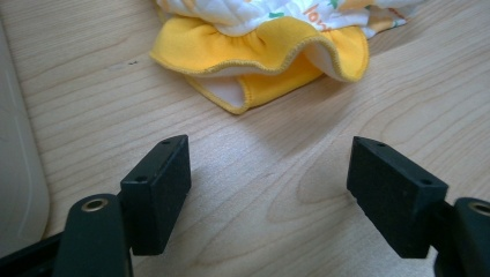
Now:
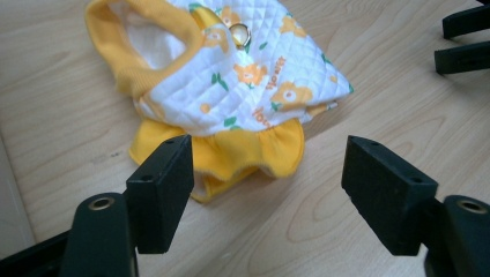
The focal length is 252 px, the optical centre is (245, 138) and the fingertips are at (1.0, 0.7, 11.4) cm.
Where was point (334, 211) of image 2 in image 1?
[408, 137]
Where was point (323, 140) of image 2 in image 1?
[388, 59]
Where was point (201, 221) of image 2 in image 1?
[234, 138]
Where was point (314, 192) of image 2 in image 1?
[381, 114]
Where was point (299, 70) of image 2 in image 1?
out of view
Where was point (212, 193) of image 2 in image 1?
[251, 101]
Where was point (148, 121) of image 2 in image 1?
[174, 19]
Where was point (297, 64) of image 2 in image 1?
out of view
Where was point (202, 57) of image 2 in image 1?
out of view
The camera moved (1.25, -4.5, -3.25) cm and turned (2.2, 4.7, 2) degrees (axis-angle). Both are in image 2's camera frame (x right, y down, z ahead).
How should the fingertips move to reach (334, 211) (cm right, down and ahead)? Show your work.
In image 1: (408, 137)
Lens distortion: small
With the camera's turn undone = (408, 137) rotated by (-2.2, -4.7, -2) degrees = (380, 141)
Shift in y = 141 - 211 = -70 px
Pixels from centre = 141 - 138 = 3 px
Depth = (focal length * move down - pixels from centre * move ahead) / shift = (252 * (-4.5) - 3 * (-3.25)) / (-70) = (-1134 - (-9.75)) / (-70) = -1124.25 / (-70) = 16.1 cm
Right of the camera = (x - centre x) * depth / focal length = (334 - 245) * 16.1 / 252 = 5.7 cm
Down from the camera = (y - centre y) * depth / focal length = (211 - 138) * 16.1 / 252 = 4.7 cm
Offset = (right, down, depth) - fingertips = (5.7, 4.7, 16.1) - (1.0, 0.7, 11.4) = (4.7, 4.0, 4.7) cm
Between the fingers? no
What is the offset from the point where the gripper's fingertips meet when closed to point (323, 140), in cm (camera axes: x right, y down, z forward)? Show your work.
In image 1: (388, 59)
Lens distortion: small
With the camera's turn undone = (388, 59) rotated by (-2.2, -4.7, -2) degrees = (358, 68)
Shift in y = 68 - 140 = -72 px
Pixels from centre = 68 - 138 = -70 px
Depth = (focal length * move down - pixels from centre * move ahead) / shift = (252 * (-4.5) - (-70) * (-3.25)) / (-72) = (-1134 - 227.5) / (-72) = -1361.5 / (-72) = 18.9 cm
Right of the camera = (x - centre x) * depth / focal length = (323 - 245) * 18.9 / 252 = 5.8 cm
Down from the camera = (y - centre y) * depth / focal length = (140 - 138) * 18.9 / 252 = 0.1 cm
Offset = (right, down, depth) - fingertips = (5.8, 0.1, 18.9) - (1.0, 0.7, 11.4) = (4.8, -0.6, 7.5) cm
Between the fingers? no
